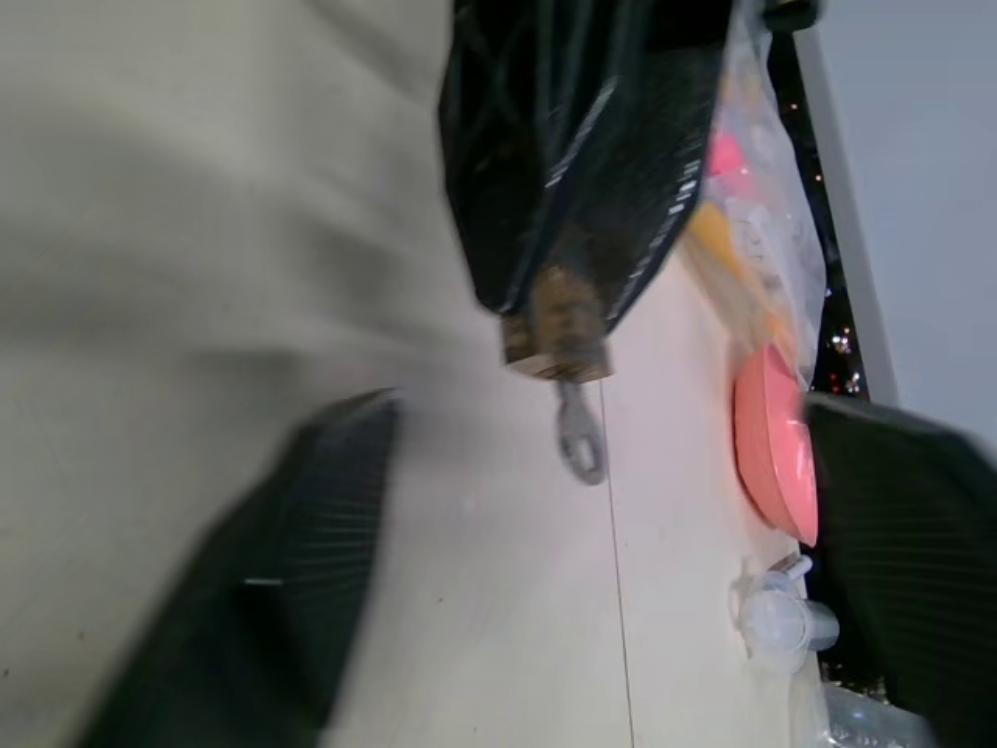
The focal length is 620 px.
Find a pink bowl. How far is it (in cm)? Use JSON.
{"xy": [776, 476], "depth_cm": 39.1}
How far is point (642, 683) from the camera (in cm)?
25.6
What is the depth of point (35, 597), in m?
0.095
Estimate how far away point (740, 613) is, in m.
0.373
